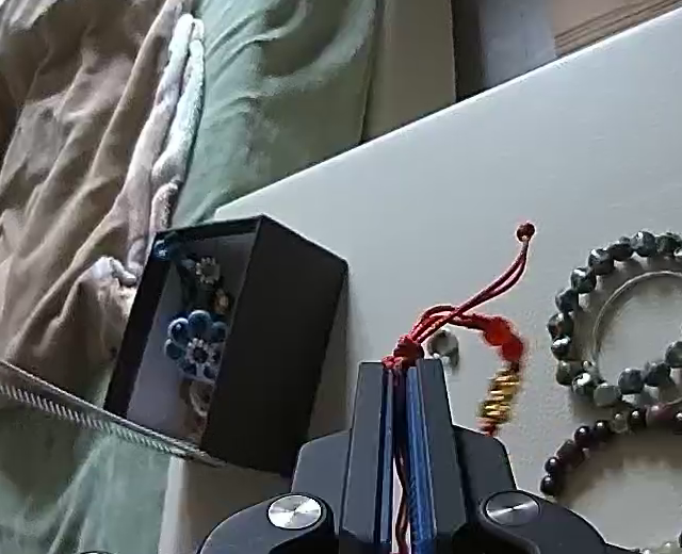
Input: For this image, determine the depth of point (x=443, y=486).
Output: 87 mm
Input: For this image, determine the depth of point (x=383, y=214).
Output: 333 mm
Input: For this image, determine the depth of point (x=566, y=306).
Output: 233 mm
Input: For this image, determine the depth of point (x=92, y=185).
Output: 547 mm
